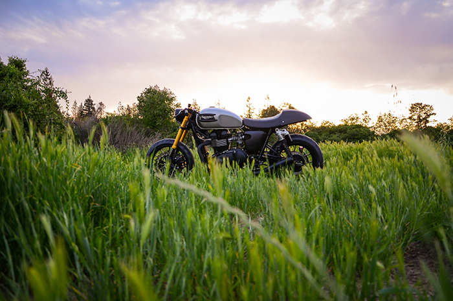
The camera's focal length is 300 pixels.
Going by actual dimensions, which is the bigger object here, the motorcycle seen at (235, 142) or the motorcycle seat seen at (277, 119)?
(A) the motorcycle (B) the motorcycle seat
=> (A) the motorcycle
